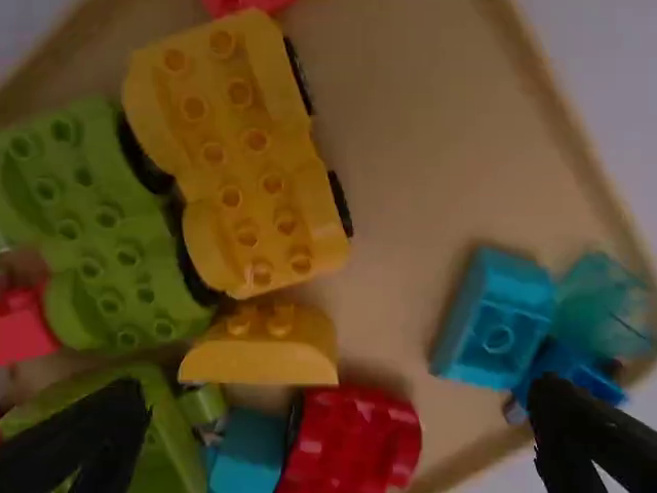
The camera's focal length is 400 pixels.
the depth at the point at (195, 400)?
A) 35.2 cm
B) 9.1 cm
C) 17.9 cm
D) 69.1 cm
C

From the camera, how far is the point at (453, 445)?
A) 12.2 cm
B) 42.0 cm
C) 22.6 cm
C

Tell me the distance between the point at (195, 400) and the point at (453, 445).
A) 9.0 cm
B) 14.5 cm
C) 5.6 cm
B

